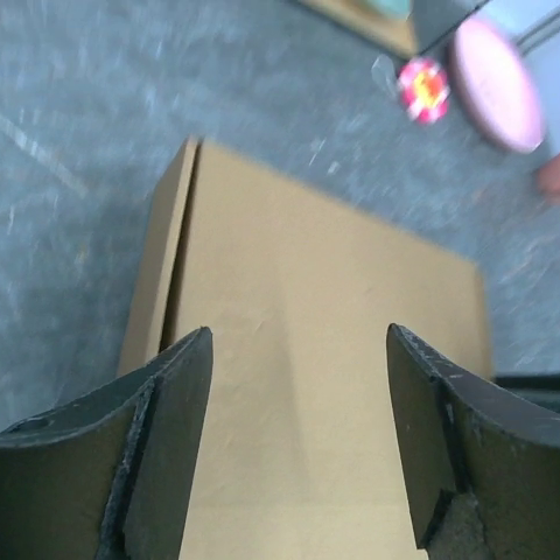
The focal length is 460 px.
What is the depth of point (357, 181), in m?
0.415
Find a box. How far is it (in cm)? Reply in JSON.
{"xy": [299, 280], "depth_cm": 26.1}
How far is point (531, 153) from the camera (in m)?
0.679
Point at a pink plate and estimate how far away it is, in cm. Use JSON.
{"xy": [498, 92], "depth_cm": 64.8}
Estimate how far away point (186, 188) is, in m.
0.233
